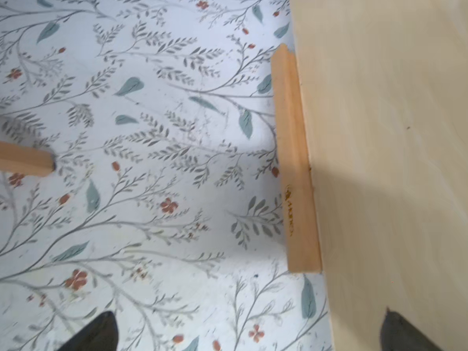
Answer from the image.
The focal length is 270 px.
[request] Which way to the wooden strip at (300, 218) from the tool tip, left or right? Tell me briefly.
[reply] Easy: right.
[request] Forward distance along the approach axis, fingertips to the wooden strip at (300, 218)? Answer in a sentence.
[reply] That'd be 10.4 centimeters.
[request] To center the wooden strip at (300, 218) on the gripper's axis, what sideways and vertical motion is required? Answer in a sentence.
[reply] It's 3.4 centimeters right and 2.7 centimeters down.
